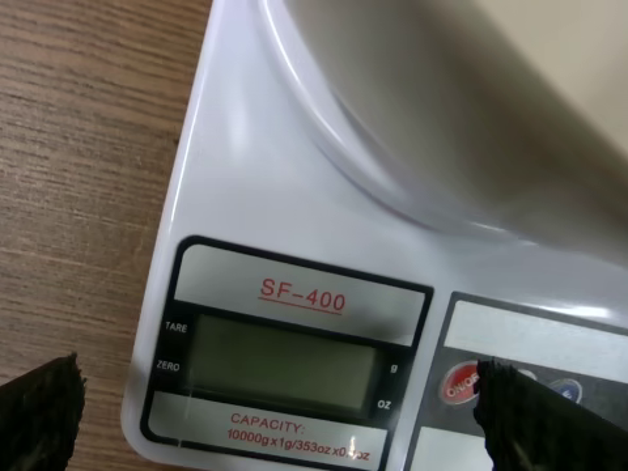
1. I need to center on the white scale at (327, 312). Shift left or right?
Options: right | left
right
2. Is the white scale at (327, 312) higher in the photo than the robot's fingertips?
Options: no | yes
yes
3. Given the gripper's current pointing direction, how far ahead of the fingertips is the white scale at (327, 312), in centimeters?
2.0 cm
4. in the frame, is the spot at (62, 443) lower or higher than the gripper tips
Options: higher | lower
lower
